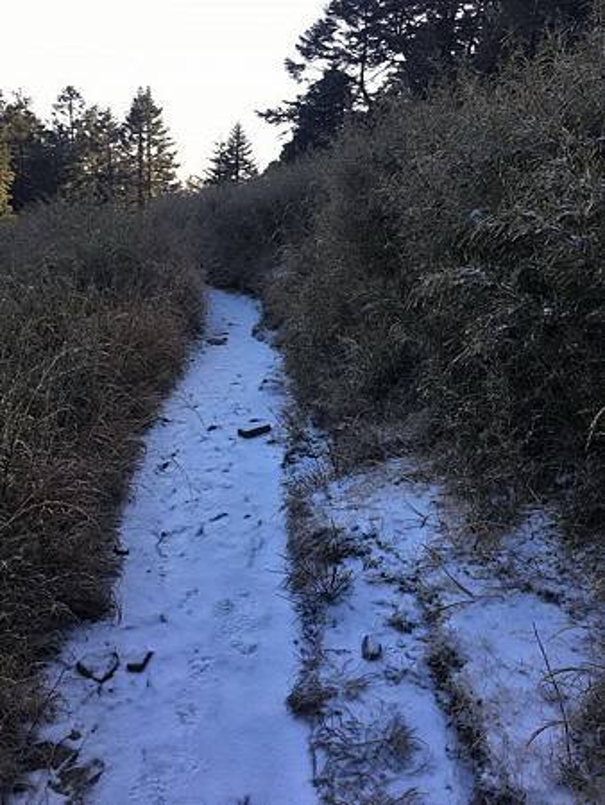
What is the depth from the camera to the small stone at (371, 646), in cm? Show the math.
Opposite edges: (368, 635), (368, 661)
Physical span across the view ≈ 13.3 cm
Apparent span = 661 − 635 = 26 px
Focal length ≈ 700 px
Distance from the camera = focal length × physical span ÷ apparent span = 700 × 13.3 ÷ 26 = 358.1 cm
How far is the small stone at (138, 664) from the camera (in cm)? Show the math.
Opposite edges: (125, 670), (154, 654)
Physical span across the view ≈ 17.3 cm
Apparent span = √((154 − 125)² + (670 − 654)²) = 33 px
Distance from the camera = focal length × physical span ÷ apparent span = 700 × 17.3 ÷ 33 = 367.0 cm
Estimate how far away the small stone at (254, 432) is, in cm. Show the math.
Opposite edges: (237, 435), (271, 428)
Physical span across the view ≈ 33.7 cm
Apparent span = √((271 − 237)² + (435 − 428)²) = 35 px
Distance from the camera = focal length × physical span ÷ apparent span = 700 × 33.7 ÷ 35 = 674.0 cm
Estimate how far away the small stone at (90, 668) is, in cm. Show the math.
Opposite edges: (75, 671), (120, 659)
Physical span across the view ≈ 24.0 cm
Apparent span = √((120 − 75)² + (671 − 659)²) = 47 px
Distance from the camera = focal length × physical span ÷ apparent span = 700 × 24.0 ÷ 47 = 357.4 cm
